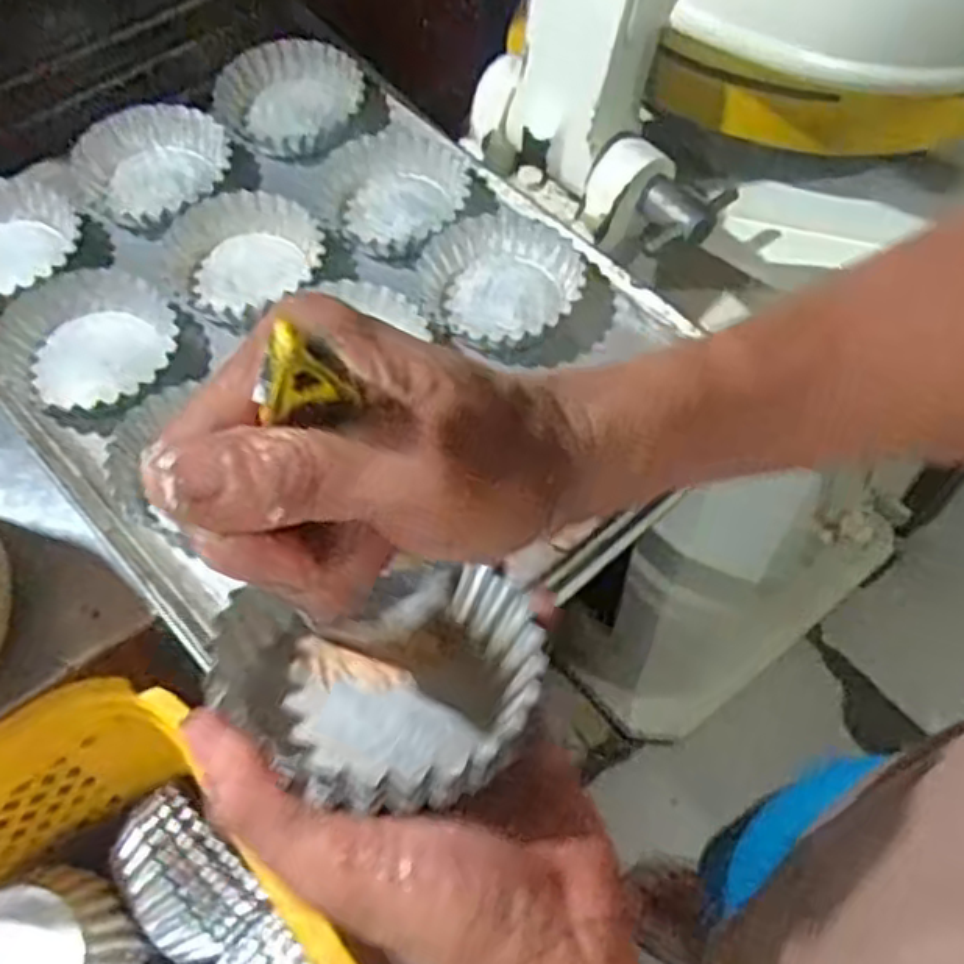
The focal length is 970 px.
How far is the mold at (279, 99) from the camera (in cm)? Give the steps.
Edge pixels: (213, 98), (364, 98)
Actual span: about 10.8 cm
Apparent span = 364 - 213 = 151 px
Depth = focal length * actual span / apparent span = 970 * 10.8 / 151 = 69.4 cm
